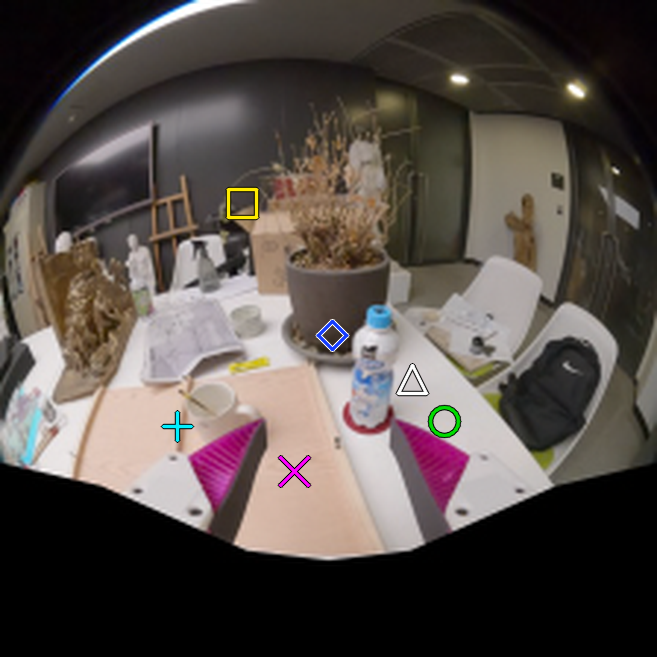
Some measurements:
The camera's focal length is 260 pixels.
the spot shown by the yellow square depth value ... 2.137 m
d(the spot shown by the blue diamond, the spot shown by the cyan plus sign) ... 0.355 m
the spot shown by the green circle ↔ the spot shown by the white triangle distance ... 0.119 m
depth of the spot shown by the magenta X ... 0.333 m
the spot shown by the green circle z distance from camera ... 0.402 m
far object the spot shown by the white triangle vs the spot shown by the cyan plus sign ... the spot shown by the white triangle
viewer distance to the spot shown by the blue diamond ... 0.525 m
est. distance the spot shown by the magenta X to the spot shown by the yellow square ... 2.407 m
